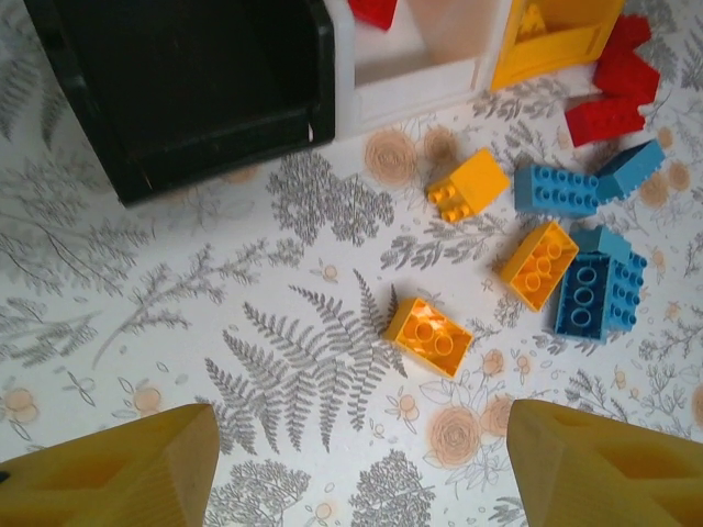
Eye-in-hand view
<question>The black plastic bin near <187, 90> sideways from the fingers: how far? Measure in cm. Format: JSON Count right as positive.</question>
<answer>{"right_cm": -10.2}</answer>
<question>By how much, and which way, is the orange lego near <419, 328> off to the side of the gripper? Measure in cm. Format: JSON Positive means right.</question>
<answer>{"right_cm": 3.8}</answer>
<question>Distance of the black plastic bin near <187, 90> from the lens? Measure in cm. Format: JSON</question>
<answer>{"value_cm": 25.1}</answer>
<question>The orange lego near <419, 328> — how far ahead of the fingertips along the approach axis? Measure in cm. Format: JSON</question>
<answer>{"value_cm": 15.7}</answer>
